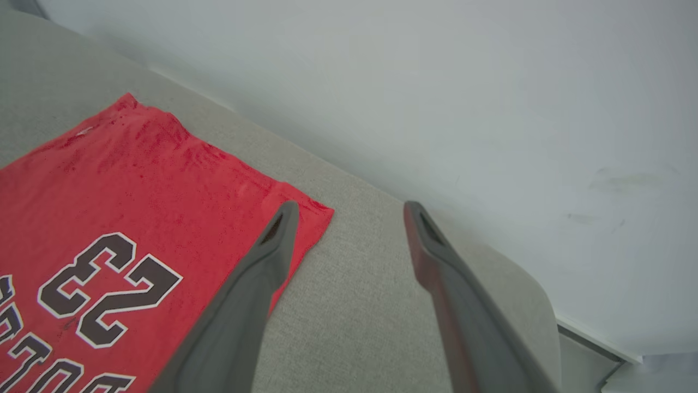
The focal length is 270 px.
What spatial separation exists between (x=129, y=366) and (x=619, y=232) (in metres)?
0.688

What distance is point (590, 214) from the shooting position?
17.07 inches

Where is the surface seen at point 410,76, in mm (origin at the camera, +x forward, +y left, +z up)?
(399, -93, 177)

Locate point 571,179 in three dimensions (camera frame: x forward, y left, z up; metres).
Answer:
(0.405, -0.350, 0.021)

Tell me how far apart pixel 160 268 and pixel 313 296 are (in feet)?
0.504

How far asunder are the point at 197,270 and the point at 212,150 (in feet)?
0.528

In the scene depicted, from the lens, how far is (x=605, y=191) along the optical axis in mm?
397

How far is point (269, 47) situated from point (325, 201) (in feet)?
1.010

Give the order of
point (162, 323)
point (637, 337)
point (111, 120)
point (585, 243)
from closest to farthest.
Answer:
point (162, 323) < point (111, 120) < point (585, 243) < point (637, 337)

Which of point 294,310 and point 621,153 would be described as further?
point 621,153

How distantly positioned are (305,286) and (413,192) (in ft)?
1.168

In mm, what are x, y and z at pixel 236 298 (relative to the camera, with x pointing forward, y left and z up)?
(65, 28, -26)

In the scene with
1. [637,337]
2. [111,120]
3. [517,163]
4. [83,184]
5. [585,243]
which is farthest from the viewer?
[637,337]

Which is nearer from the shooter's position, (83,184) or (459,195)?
(83,184)

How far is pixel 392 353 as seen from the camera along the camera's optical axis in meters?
0.272

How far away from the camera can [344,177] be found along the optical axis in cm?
39.0

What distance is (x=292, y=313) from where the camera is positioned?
26.5 centimetres

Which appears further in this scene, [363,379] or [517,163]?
[517,163]

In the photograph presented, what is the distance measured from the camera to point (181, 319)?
23.7 centimetres

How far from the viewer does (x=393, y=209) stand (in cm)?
38.2

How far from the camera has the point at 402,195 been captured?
58.8 centimetres

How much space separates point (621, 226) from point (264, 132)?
604 mm

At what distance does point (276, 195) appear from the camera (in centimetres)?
33.2
